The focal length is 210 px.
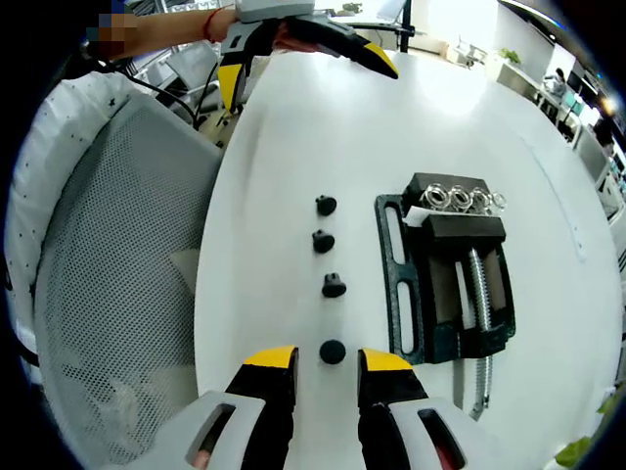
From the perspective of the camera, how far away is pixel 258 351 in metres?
0.15

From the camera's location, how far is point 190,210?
0.20 m

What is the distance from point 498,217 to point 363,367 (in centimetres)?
16.1

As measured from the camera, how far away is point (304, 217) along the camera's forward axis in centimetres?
18.8

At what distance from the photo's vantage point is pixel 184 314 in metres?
0.18

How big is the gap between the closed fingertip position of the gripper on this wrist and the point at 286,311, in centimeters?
4.8

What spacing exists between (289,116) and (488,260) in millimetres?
304

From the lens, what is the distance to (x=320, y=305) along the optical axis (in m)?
0.16

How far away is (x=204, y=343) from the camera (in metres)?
0.15

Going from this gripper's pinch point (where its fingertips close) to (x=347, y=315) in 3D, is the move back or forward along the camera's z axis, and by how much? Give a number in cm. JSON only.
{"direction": "forward", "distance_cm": 2.9}

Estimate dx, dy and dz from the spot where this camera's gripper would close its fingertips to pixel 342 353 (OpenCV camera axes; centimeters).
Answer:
(1.0, 1.3, 0.9)

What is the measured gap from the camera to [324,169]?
0.21m

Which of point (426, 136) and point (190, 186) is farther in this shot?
point (426, 136)

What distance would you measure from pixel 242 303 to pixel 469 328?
184 mm

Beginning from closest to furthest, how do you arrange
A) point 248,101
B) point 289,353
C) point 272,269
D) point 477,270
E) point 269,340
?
point 289,353, point 477,270, point 269,340, point 272,269, point 248,101

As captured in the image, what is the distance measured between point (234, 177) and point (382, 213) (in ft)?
0.56

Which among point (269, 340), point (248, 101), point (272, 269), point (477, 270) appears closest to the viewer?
point (477, 270)

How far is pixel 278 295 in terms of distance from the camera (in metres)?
0.16

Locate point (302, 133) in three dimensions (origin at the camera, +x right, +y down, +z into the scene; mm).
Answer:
(-26, -148, 235)

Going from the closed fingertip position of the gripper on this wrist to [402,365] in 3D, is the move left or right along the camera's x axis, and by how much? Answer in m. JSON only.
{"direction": "right", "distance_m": 0.032}

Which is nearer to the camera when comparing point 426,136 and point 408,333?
point 408,333

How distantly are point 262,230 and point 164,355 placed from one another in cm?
16.4

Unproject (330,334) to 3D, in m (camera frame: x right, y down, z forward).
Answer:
(0.005, 0.065, 0.150)

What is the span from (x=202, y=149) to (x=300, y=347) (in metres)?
0.26

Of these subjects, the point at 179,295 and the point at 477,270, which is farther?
the point at 179,295

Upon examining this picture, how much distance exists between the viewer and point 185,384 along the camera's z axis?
0.474ft

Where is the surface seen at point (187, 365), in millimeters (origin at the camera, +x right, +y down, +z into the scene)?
(-143, 122, 158)
